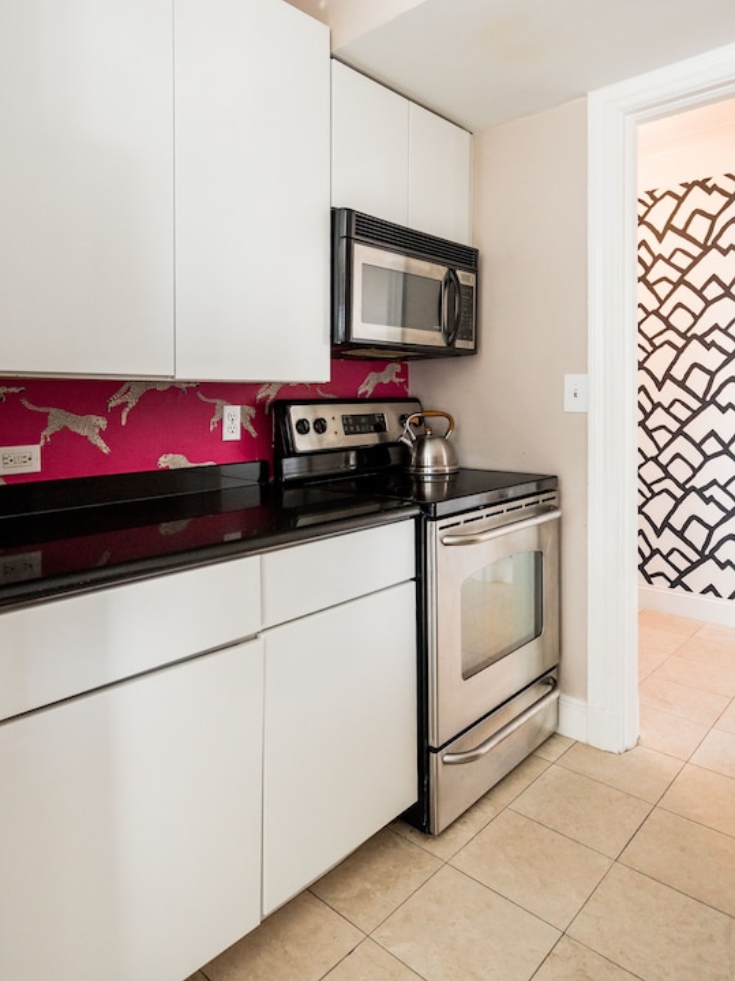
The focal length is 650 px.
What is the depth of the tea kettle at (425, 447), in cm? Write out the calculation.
Endpoints: (429, 410), (429, 476)
True size ≈ 22.9 cm
Apparent size = 476 − 410 = 66 px
Depth = focal length × true size ÷ apparent size = 650 × 22.9 ÷ 66 = 225.5 cm
